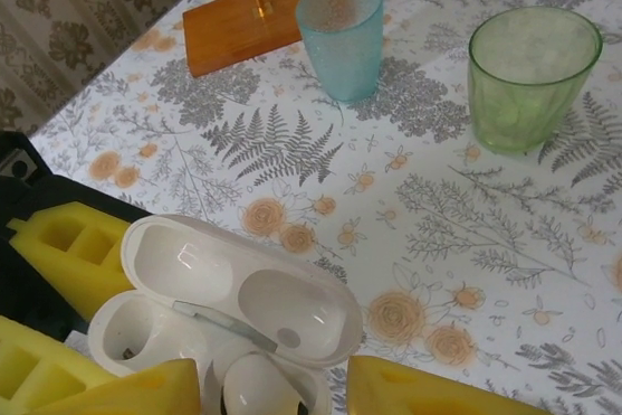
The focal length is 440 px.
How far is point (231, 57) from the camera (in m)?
0.529
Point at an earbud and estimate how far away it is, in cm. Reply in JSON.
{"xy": [259, 397], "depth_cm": 9.1}
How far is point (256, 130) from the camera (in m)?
0.466
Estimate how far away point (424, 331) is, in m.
0.318
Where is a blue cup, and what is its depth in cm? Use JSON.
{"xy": [342, 38], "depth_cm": 36.7}
